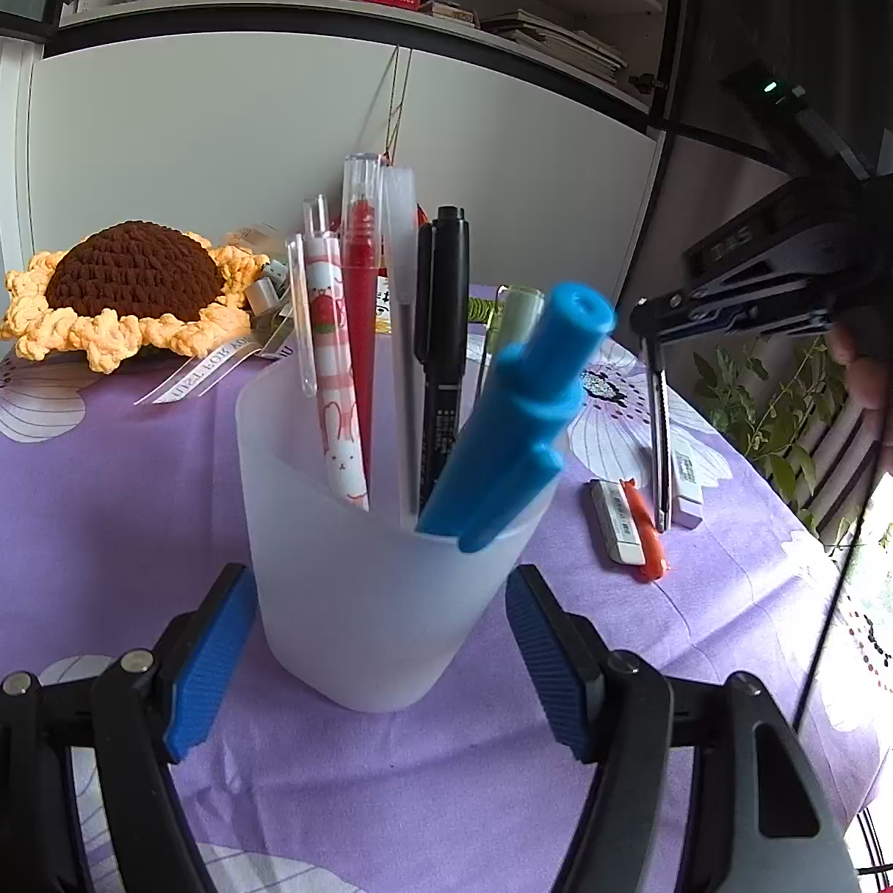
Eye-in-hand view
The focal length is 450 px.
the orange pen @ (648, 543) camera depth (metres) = 0.193
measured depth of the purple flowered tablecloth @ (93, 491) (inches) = 7.1
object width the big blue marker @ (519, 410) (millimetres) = 12
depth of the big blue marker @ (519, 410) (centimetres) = 5.6
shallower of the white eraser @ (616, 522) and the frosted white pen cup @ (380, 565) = frosted white pen cup
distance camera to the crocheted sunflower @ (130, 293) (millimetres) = 226
